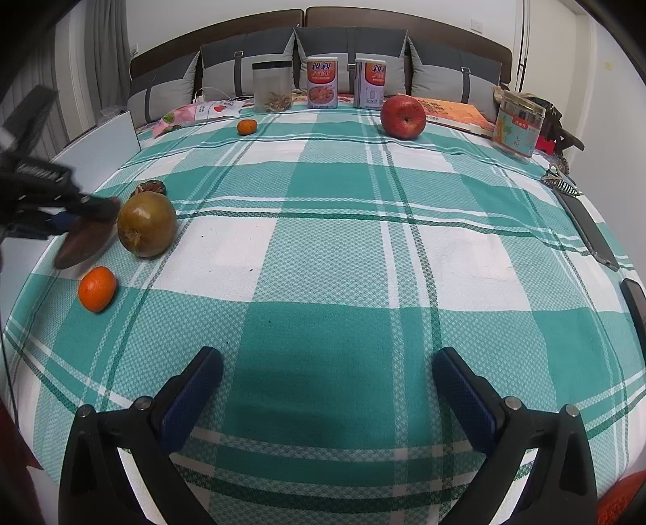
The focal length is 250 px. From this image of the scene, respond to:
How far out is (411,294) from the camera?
135 millimetres

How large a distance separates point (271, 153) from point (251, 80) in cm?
114.7

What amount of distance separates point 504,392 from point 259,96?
0.592 metres

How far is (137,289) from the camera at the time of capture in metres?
0.135

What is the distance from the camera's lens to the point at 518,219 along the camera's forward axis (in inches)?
7.42

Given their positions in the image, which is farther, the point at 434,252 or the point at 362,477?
the point at 434,252

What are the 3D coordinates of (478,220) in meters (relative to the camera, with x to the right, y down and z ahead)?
(0.132, -0.050, 0.183)

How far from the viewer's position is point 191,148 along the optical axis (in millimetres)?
310

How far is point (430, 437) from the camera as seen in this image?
0.277 feet

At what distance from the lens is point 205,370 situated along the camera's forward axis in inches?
3.47

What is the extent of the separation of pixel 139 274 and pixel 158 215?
0.046 meters

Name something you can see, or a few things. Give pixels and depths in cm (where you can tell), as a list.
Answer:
- clear jar [271, 86]
- snack packet [202, 111]: 40.6 cm
- book [456, 113]: 40.3 cm
- tin [519, 125]
- pear [146, 229]: 13.3 cm
- potato [83, 244]

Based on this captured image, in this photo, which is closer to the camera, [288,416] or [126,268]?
[288,416]

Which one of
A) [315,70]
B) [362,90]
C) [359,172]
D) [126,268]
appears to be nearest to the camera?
[126,268]

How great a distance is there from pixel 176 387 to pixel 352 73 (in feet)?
4.437

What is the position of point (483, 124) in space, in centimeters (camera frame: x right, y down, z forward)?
(34.0, -33.1, 38.2)

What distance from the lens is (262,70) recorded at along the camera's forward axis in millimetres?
359

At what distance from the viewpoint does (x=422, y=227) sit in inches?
6.82
